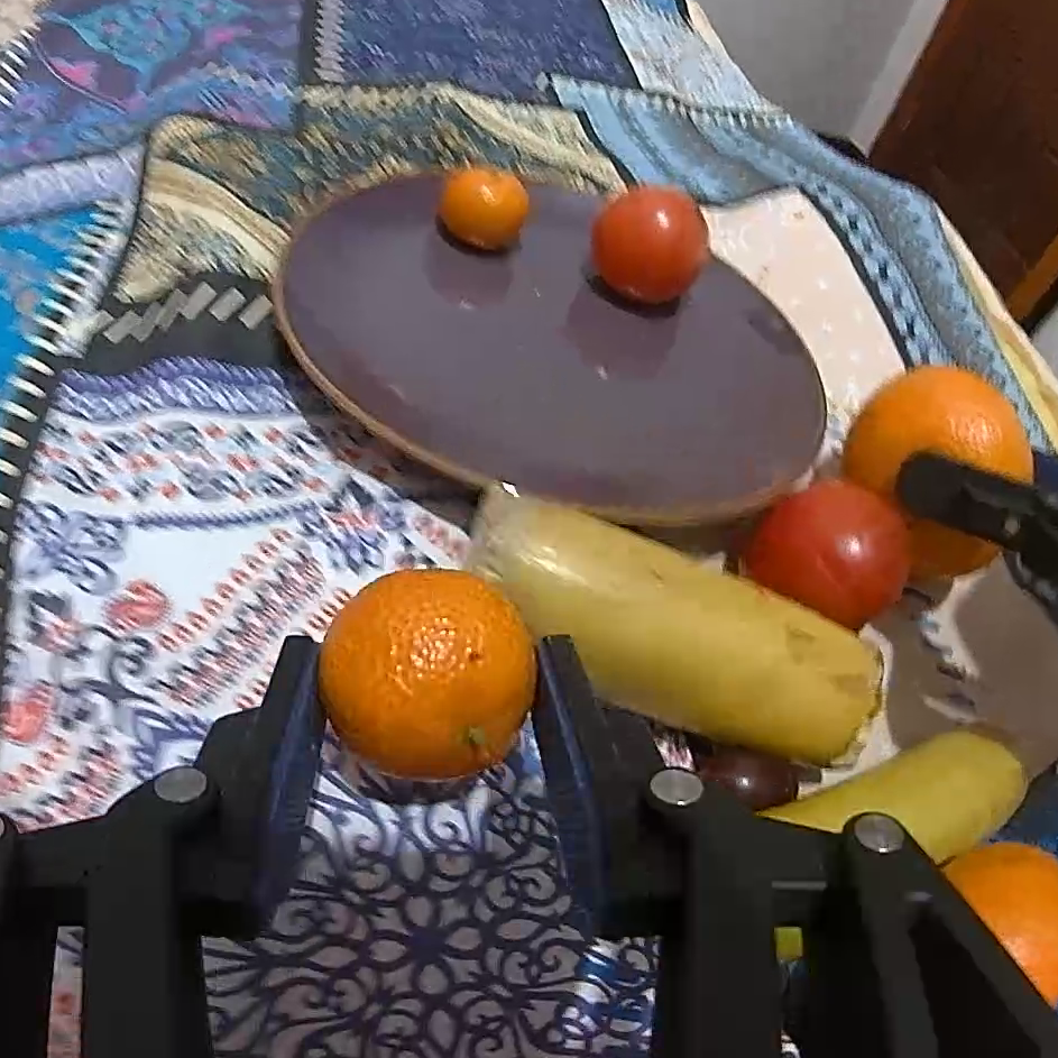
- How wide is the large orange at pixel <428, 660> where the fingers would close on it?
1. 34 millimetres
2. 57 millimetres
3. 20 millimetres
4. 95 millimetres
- 1. 34 millimetres
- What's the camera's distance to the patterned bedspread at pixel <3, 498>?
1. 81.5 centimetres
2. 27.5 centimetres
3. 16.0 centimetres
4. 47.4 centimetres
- 3. 16.0 centimetres
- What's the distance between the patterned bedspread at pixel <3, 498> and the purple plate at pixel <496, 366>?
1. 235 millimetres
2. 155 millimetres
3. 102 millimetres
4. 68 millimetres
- 2. 155 millimetres
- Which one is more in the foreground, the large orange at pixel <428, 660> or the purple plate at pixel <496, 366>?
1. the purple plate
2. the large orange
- 2. the large orange
